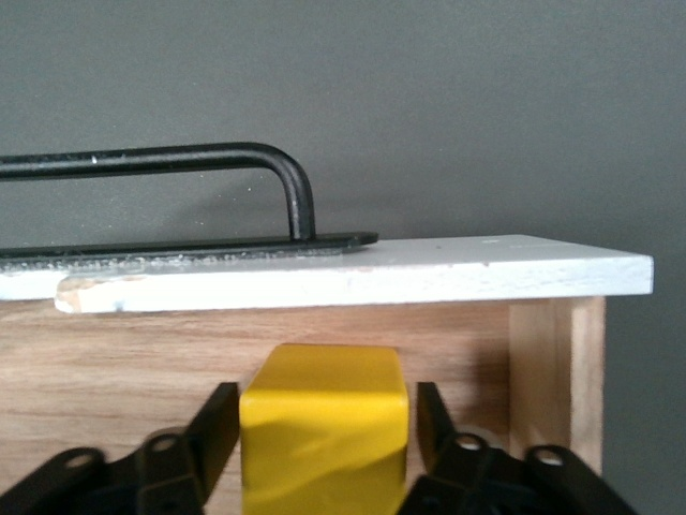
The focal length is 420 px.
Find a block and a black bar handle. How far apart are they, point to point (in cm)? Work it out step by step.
Block: pixel (325, 410), depth: about 12.9 cm
Black bar handle: pixel (191, 158), depth: about 13.0 cm
Gap in the image plane: about 8.9 cm
Depth gap = 13.0 - 12.9 = 0.1 cm
Total distance = sqrt(gap in the image plane^2 + depth gap^2) = sqrt(8.9^2 + 0.1^2) = 8.9 cm
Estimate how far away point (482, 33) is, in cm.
25.5
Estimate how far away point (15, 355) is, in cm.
17.0
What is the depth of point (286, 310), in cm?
17.0
